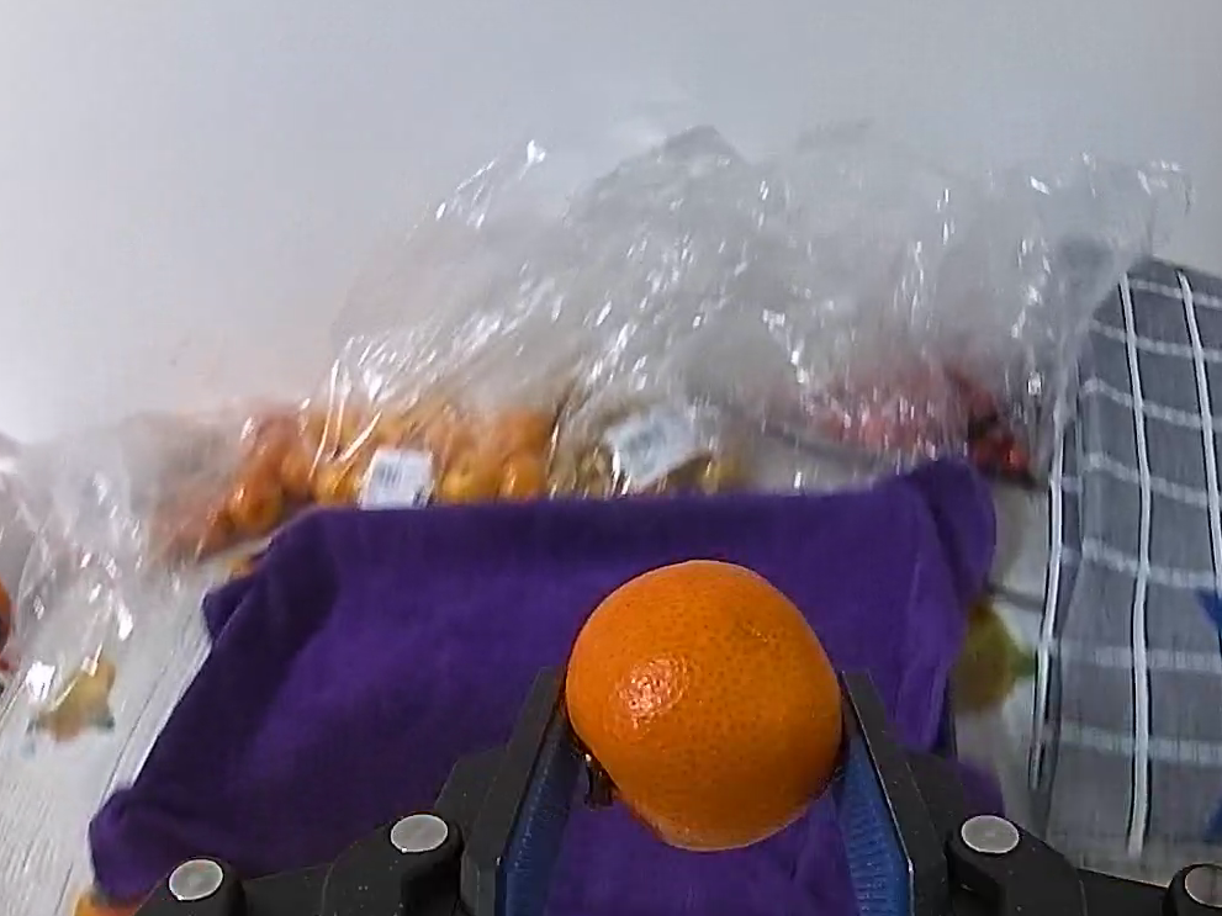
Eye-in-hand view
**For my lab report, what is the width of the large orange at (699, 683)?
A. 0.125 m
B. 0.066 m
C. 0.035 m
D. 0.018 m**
C.

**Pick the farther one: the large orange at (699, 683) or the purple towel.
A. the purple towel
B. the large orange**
A.

